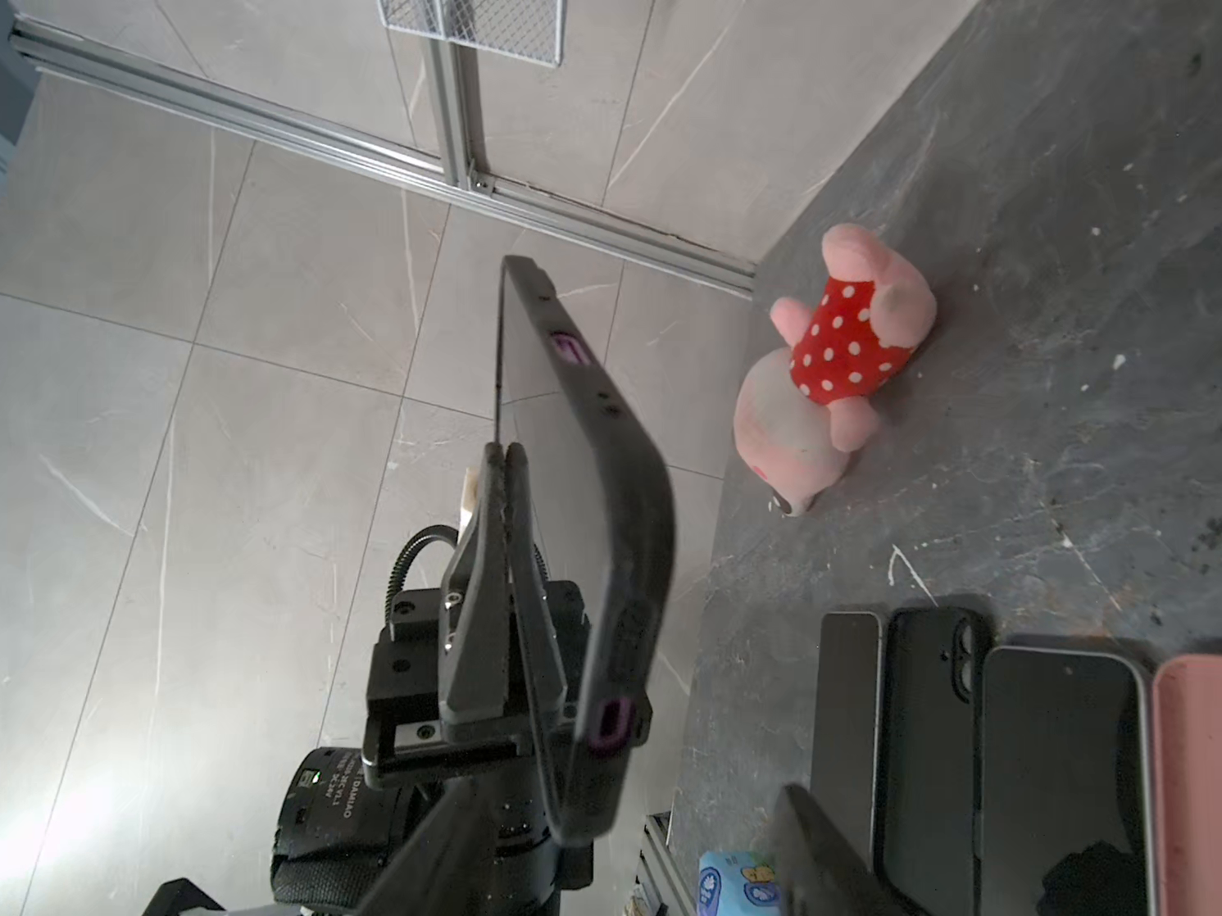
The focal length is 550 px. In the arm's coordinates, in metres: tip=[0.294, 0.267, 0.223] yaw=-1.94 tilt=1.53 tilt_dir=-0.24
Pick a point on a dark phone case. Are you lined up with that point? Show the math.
Dark phone case: at (938, 640)
Spot straight below the gripper: (638, 806)
Error right in the image ≈ -0.085 m, after correcting for the viewing angle (in raw pixels, the point is right of the landing spot)
Error up in the image ≈ 0.162 m
Image right, in the arm's axes = (cos(yaw), sin(yaw)) = (cos(-1.94), sin(-1.94)) = (-0.361, -0.933)
Image up, in the arm's axes = (-sin(yaw), cos(yaw)) = (0.933, -0.361)
Move = error right × image right + error up × image up = -0.085 × (-0.361, -0.933) + 0.162 × (0.933, -0.361) = (0.182, 0.021) m
Target = tip + move = (0.294, 0.267) + (0.182, 0.021) = (0.476, 0.288) m
Distance to move = √(0.182² + 0.021²) = 0.183 m
Lined up (within 0.02 m)? 0.183 ≥ 0.02, so no
